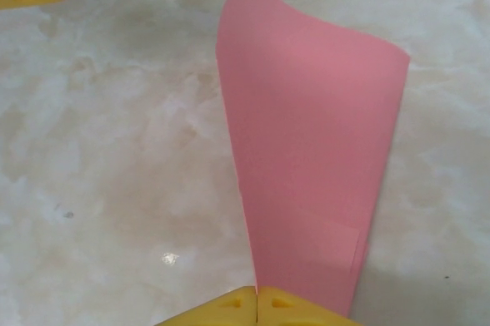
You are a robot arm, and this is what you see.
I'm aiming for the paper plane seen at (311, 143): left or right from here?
right
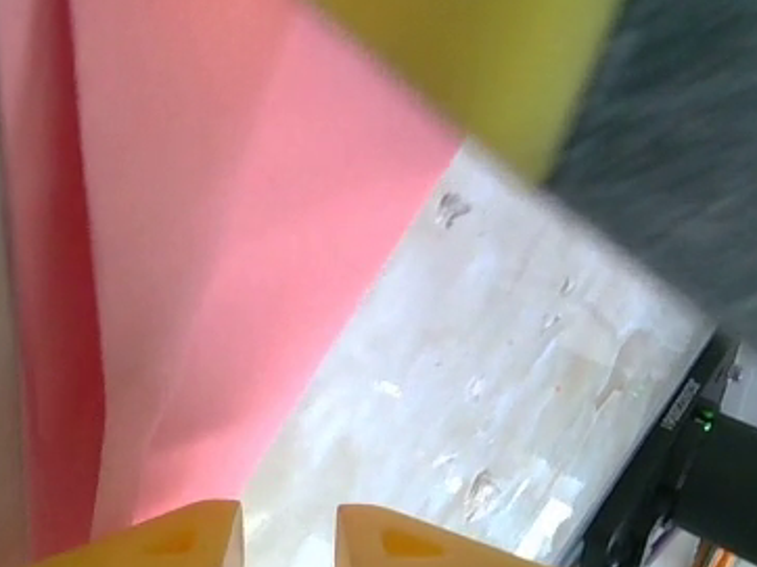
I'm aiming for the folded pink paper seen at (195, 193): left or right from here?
left
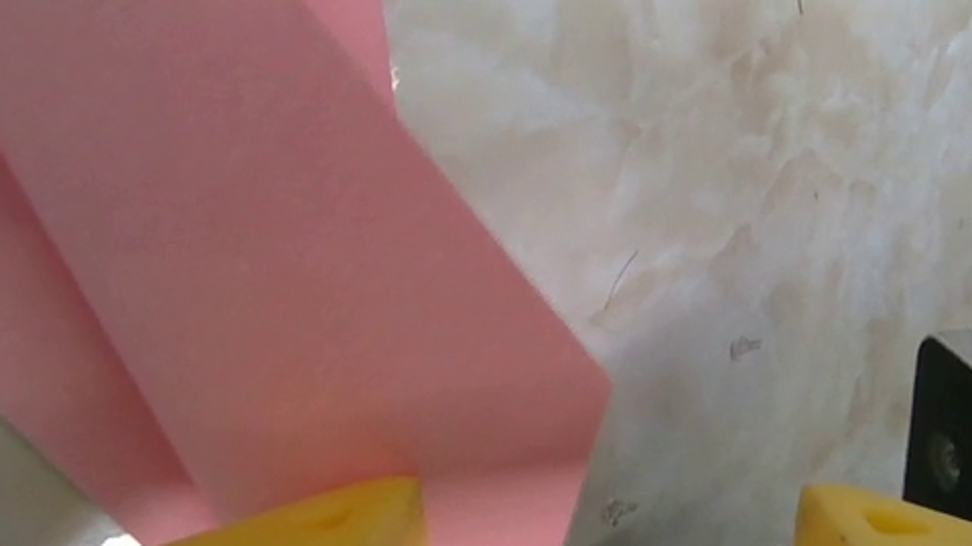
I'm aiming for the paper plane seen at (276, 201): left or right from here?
left
